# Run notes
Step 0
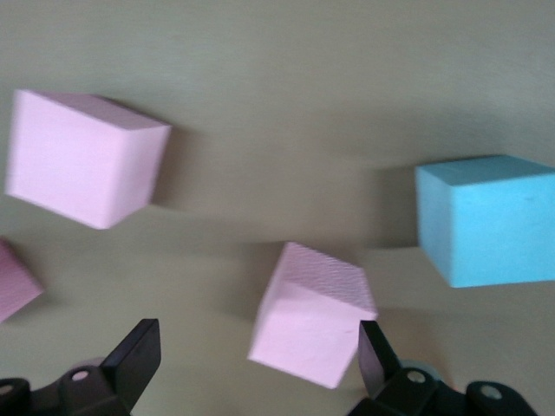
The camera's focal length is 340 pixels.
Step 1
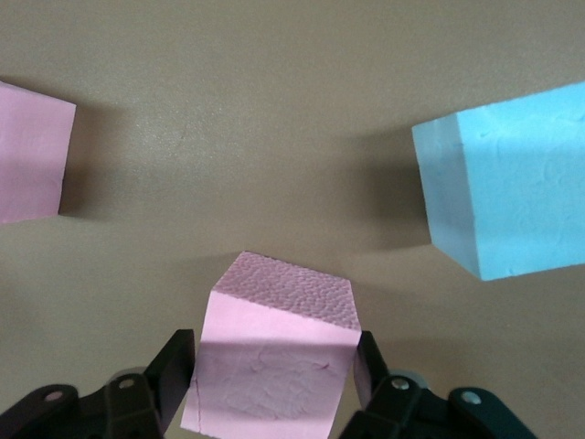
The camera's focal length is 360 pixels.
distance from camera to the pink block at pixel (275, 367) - 13.4 cm
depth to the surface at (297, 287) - 15.8 cm
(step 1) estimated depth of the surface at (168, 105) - 18.1 cm
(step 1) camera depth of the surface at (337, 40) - 17.0 cm
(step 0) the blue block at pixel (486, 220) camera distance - 17.7 cm
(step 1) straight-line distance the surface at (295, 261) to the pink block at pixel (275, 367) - 6.7 cm
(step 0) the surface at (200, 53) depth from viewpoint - 21.8 cm
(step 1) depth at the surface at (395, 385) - 11.0 cm
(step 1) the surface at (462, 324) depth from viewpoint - 19.1 cm
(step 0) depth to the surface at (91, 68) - 22.6 cm
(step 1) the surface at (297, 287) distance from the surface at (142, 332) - 10.8 cm
